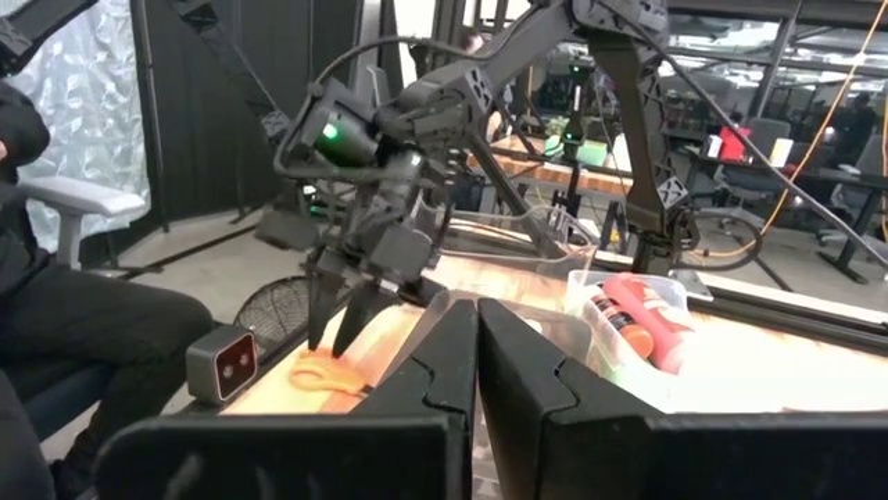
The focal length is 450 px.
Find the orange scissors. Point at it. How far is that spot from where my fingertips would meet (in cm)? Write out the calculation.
Where the fingertips would meet: at (485, 325), depth ≈ 10.9 cm
Orange scissors: at (322, 372), depth ≈ 41.1 cm
Ahead = object depth - fingertip depth = 41.1 - 10.9 = 30.2 cm
Right of the fingertips ≈ -11.9 cm
Down from the fingertips ≈ 9.5 cm
Distance = sqrt(ahead^2 + right^2 + down^2) = sqrt(30.2^2 + (-11.9)^2 + 9.5^2) = 33.8 cm
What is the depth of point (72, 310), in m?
0.499
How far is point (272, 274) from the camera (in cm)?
240.4
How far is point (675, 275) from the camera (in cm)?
67.0
